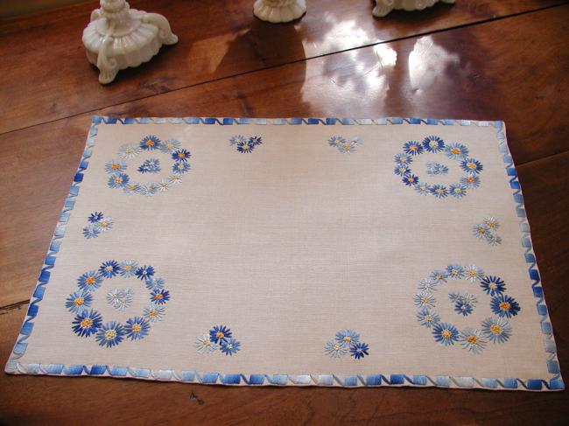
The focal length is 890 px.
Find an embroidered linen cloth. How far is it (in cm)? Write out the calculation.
Location: (295, 256)
Opposite edges: (50, 256), (536, 265)
Apparent span = sqrt((536 - 50)^2 + (265 - 256)^2) = 486 px
Physical span: about 45.0 cm
Distance = focal length * physical span / apparent span = 890 * 45.0 / 486 = 82.4 cm
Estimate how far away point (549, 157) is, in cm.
89.0
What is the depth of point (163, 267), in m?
0.821
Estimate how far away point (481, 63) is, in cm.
97.6
